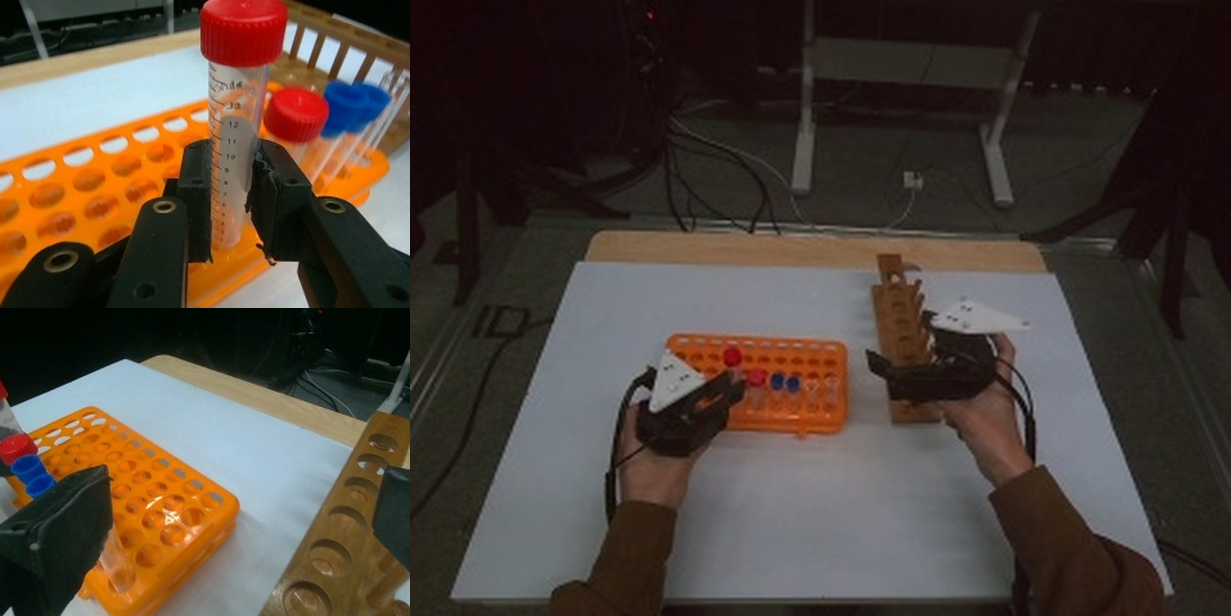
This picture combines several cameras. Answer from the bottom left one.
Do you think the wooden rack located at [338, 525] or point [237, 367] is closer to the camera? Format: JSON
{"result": "wooden rack located at [338, 525]"}
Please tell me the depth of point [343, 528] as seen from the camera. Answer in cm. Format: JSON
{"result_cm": 16.1}
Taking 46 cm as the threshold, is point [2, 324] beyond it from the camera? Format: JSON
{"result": true}
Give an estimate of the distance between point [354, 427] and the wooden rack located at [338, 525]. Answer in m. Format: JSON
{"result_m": 0.287}
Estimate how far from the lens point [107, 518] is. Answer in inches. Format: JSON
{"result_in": 3.4}
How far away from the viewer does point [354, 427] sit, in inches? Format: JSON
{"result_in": 15.7}
